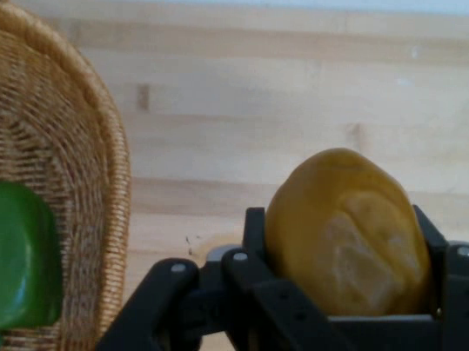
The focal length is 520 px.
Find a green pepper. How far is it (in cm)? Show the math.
Position in the image: (3, 255)
Edges: (9, 182), (9, 329)
Apparent span = 329 − 182 = 147 px
True span ≈ 7.8 cm
Depth = focal length × true span / apparent span = 520 × 7.8 / 147 = 27.6 cm
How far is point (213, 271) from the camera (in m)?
0.139
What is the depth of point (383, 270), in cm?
13.3
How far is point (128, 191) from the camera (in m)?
0.276
